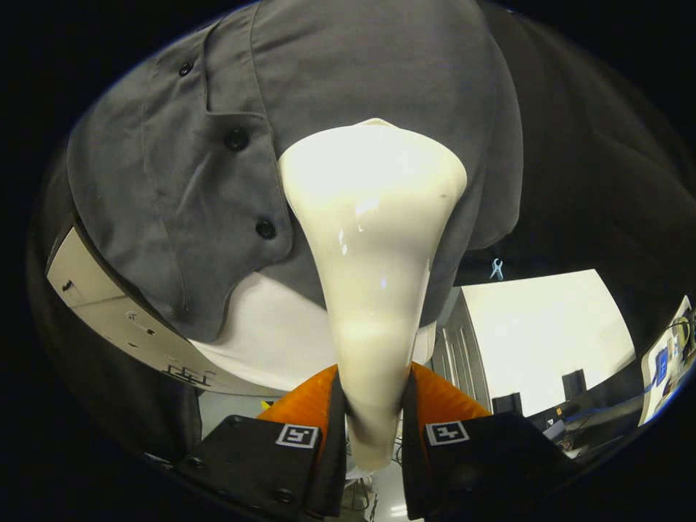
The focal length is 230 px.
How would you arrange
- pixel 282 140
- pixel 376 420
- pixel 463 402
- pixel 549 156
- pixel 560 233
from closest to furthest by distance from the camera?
pixel 463 402 → pixel 376 420 → pixel 282 140 → pixel 549 156 → pixel 560 233

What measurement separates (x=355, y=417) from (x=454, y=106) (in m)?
0.241

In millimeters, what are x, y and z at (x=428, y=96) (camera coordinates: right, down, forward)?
(52, -134, 115)

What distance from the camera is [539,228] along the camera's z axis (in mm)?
793

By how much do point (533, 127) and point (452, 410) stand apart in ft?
3.636

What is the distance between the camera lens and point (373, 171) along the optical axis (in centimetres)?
11.1

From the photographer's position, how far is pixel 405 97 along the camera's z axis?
0.386 ft

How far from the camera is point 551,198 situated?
0.662 m

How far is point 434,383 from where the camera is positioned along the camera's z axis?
9.8cm

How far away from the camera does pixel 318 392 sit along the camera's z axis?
0.322 ft

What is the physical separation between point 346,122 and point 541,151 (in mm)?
1000

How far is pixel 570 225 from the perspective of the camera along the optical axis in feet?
2.057

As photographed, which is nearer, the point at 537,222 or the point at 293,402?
the point at 293,402

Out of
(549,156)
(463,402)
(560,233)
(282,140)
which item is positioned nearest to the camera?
(463,402)

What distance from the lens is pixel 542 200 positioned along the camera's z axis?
0.710 metres

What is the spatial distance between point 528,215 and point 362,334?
1118mm

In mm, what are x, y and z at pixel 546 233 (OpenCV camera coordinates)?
(888, -153, 763)

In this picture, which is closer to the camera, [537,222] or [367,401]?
[367,401]

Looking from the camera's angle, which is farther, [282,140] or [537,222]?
[537,222]

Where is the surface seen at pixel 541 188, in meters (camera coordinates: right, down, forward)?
(0.810, -0.366, 0.690)

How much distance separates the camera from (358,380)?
0.103 meters
